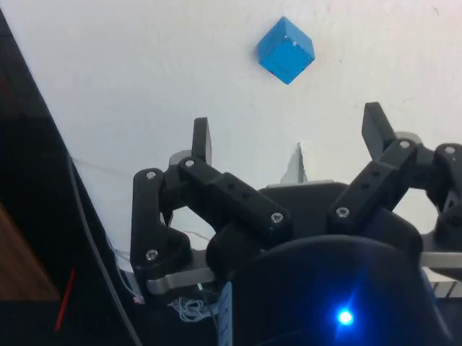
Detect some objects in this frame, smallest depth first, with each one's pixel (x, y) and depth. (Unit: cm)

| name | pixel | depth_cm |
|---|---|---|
| blue cube | [285, 51] | 52.1 |
| red stick | [65, 300] | 116.7 |

